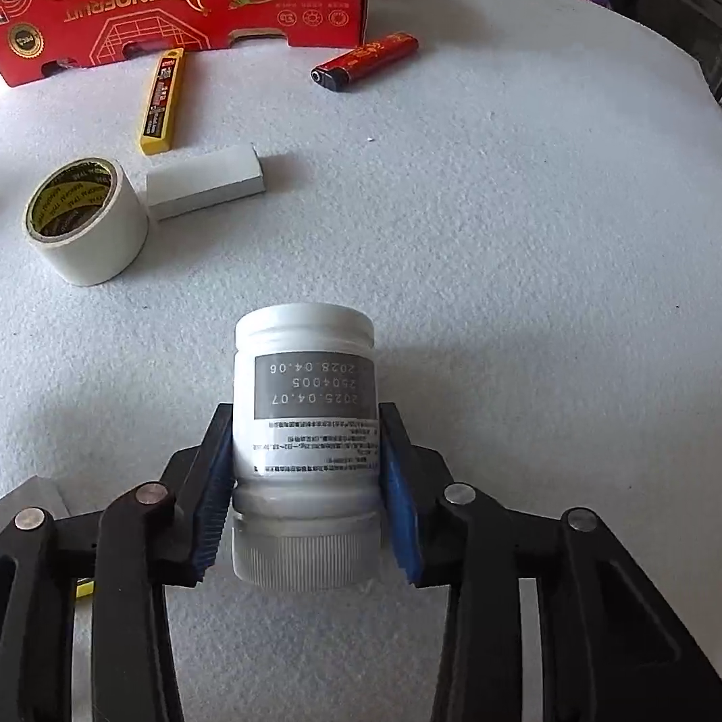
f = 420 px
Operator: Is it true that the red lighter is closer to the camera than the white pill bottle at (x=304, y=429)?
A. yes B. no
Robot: B.
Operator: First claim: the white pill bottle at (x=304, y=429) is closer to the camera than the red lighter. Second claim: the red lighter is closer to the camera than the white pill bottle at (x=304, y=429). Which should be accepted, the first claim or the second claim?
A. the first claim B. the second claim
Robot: A.
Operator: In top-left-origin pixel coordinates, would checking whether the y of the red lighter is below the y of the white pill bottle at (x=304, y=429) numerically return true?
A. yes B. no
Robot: A.
